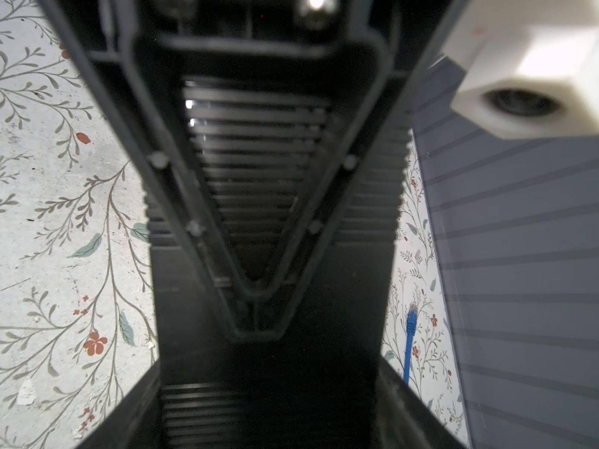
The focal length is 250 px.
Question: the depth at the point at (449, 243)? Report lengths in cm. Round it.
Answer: 54 centimeters

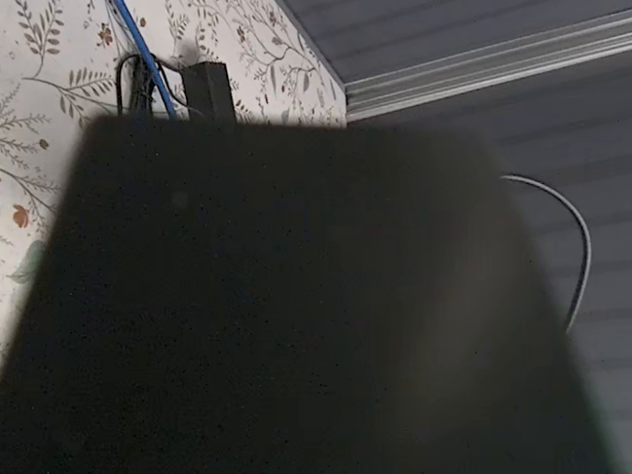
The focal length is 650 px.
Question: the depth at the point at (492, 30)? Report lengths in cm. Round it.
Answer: 91 centimeters

